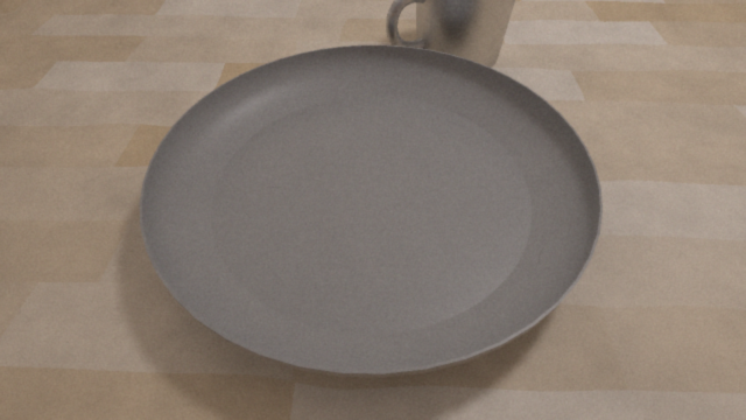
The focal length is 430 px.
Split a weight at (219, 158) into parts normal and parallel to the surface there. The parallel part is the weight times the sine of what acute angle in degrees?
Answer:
24
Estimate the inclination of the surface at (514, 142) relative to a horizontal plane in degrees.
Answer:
25
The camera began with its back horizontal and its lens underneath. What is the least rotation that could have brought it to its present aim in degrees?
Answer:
41
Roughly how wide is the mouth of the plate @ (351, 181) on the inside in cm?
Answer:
26
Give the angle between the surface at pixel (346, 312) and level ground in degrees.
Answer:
0
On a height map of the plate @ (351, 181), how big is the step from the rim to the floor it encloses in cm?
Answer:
3
